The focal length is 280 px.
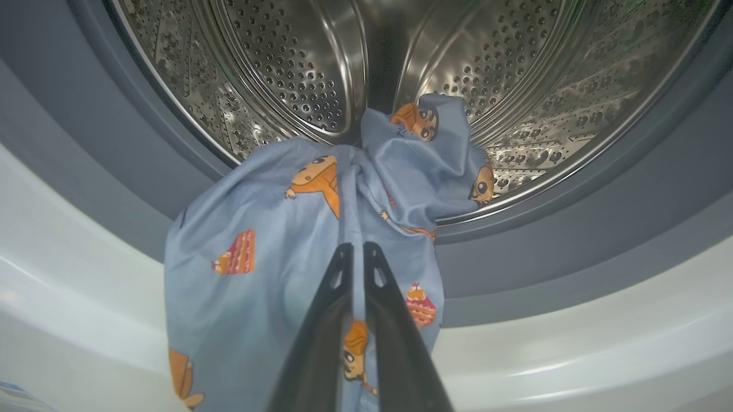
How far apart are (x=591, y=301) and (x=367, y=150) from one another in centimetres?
16.6

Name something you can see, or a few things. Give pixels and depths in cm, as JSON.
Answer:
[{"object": "grey seal", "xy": [573, 229], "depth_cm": 15.5}, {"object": "clothes", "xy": [257, 229], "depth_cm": 12.4}]

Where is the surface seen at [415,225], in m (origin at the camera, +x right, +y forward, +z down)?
(0.029, 0.167, 0.004)

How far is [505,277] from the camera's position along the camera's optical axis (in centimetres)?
15.2

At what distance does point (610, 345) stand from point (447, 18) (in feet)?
1.322

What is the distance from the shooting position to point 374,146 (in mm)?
203

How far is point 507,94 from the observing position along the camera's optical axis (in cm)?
43.4

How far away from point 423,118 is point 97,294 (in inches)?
9.63

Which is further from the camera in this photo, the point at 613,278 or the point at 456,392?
the point at 456,392

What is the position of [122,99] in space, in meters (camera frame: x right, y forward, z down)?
(-0.118, 0.130, -0.058)

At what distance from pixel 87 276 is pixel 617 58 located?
505 mm

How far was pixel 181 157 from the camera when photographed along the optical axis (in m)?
0.152

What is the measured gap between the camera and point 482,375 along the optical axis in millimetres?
193

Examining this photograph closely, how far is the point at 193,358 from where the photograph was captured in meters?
0.115

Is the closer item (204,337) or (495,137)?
(204,337)

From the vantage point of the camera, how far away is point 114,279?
140mm

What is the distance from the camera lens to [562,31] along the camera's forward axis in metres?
0.383

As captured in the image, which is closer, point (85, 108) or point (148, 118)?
point (85, 108)
